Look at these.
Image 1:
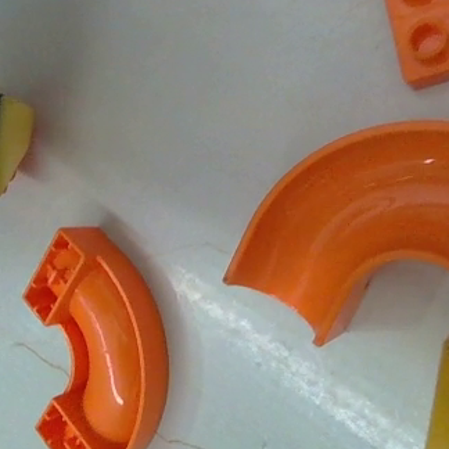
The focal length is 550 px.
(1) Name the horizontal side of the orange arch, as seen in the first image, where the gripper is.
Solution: Right.
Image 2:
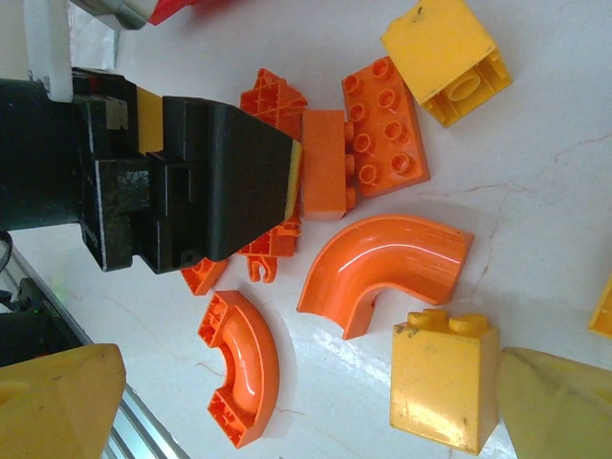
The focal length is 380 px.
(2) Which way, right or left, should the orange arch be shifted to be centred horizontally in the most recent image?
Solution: Left.
